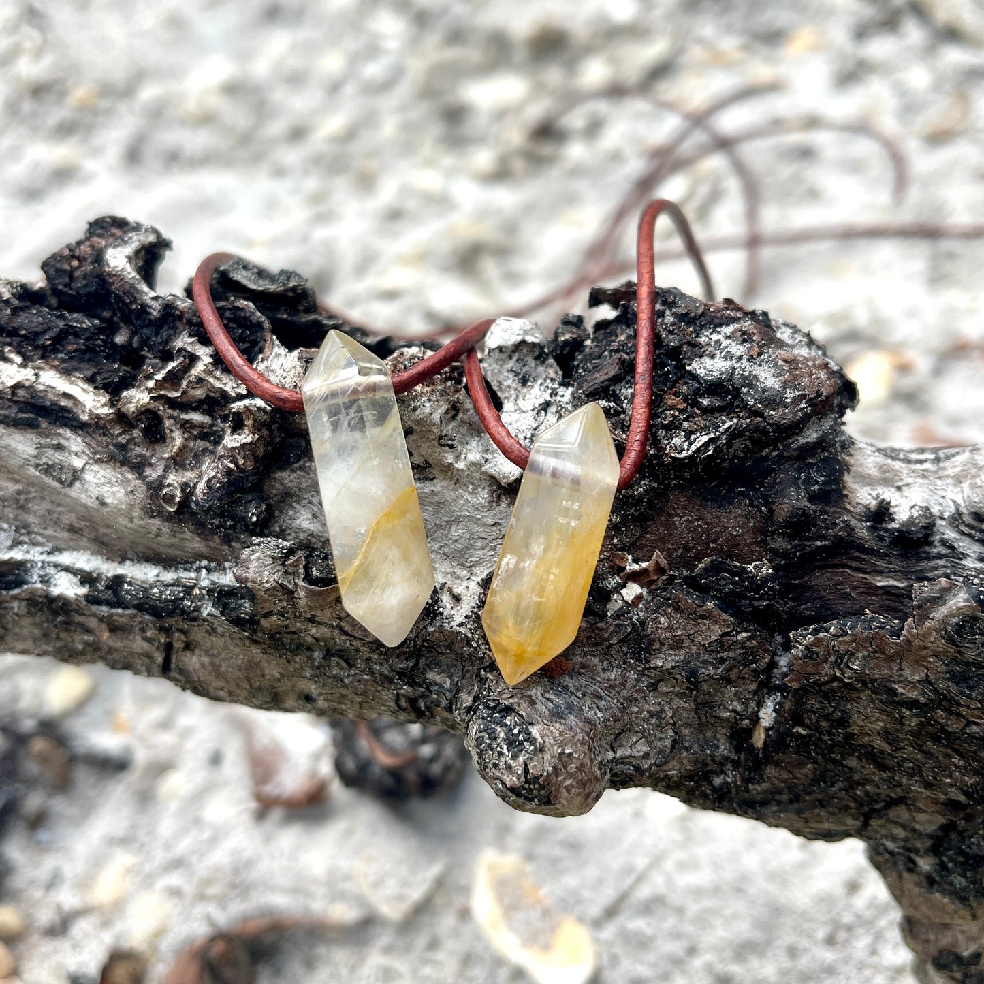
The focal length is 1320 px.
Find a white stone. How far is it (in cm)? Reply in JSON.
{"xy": [367, 488], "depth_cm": 14.9}
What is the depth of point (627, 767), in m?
0.15
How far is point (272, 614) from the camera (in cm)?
15.8
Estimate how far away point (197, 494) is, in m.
0.15
